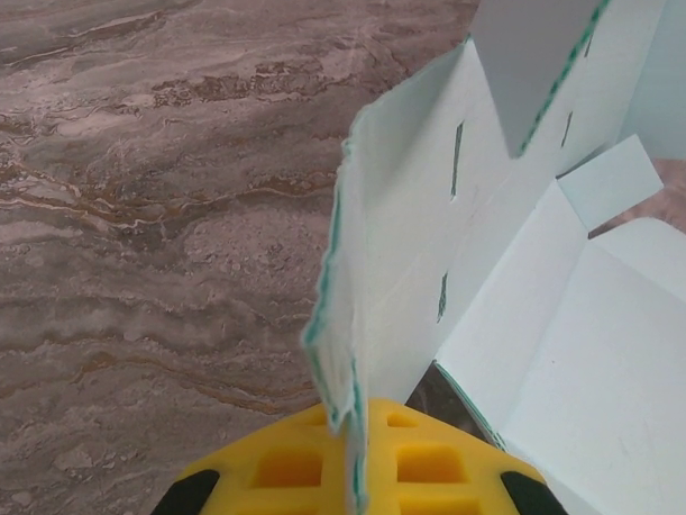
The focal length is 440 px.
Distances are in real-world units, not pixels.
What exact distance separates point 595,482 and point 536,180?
0.126m

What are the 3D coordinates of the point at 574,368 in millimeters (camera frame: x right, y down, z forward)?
(101, 48, 188)

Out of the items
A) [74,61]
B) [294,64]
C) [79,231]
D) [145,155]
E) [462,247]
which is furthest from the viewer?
[294,64]

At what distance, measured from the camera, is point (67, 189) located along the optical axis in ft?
0.692

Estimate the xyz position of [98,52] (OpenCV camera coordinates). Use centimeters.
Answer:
(-15.6, -13.1, 28.2)

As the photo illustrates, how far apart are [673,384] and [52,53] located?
0.384 meters

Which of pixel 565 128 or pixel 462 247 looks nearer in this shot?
pixel 462 247

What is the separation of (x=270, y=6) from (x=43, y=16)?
0.161m

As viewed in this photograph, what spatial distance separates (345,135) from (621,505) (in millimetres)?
225

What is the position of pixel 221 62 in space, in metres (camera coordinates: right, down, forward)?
(-0.082, -0.132, 0.300)

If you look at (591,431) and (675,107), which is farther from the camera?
(675,107)

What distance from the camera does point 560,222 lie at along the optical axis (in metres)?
0.230

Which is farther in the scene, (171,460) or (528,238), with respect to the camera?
(528,238)

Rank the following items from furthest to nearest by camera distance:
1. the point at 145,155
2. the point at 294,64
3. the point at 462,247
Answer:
1. the point at 294,64
2. the point at 145,155
3. the point at 462,247

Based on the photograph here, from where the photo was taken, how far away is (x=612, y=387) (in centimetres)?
18.6

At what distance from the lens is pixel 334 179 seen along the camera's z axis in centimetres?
24.8

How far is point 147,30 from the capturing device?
0.307 m

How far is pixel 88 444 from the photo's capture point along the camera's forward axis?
147 millimetres

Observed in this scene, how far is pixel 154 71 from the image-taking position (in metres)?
0.280

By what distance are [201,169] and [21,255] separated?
9.0 centimetres

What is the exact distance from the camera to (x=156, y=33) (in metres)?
0.308

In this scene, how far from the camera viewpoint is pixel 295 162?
0.251m

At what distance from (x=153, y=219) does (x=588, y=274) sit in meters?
0.220
